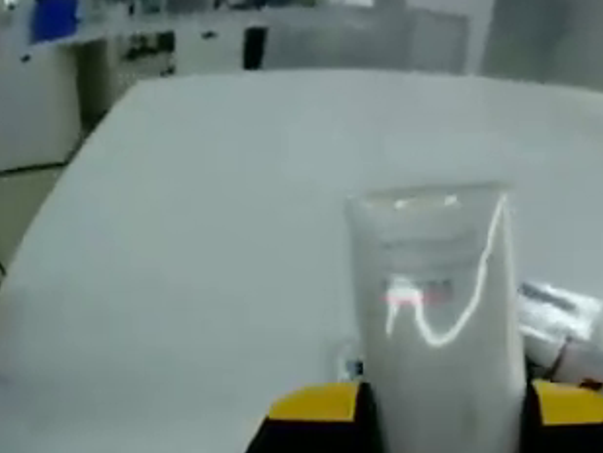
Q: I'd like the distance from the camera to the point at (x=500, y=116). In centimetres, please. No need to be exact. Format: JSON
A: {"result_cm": 75}
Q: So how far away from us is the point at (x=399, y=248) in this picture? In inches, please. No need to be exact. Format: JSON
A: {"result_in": 4}
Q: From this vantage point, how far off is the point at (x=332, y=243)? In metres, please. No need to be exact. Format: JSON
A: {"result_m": 0.39}
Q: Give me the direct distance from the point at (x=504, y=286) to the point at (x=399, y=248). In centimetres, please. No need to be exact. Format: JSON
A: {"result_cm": 3}
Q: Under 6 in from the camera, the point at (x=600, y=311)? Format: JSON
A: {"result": false}
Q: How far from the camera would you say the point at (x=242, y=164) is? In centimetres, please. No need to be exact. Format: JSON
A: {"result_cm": 53}
